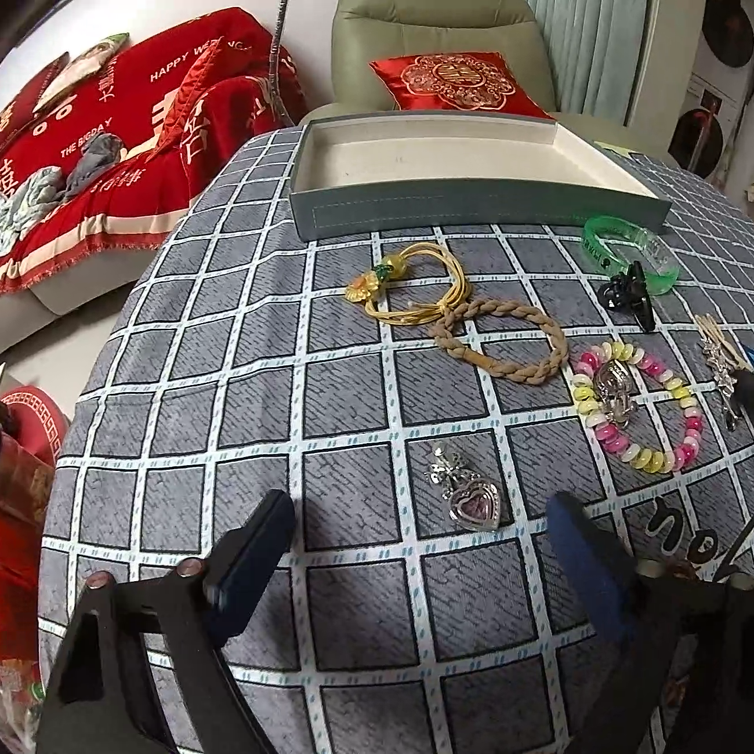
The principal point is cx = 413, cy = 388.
xyz of the silver heart pendant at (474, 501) relative to the camera, in cm, axes x right, y down, z forward.

(1.9, 3.6, 11.8)

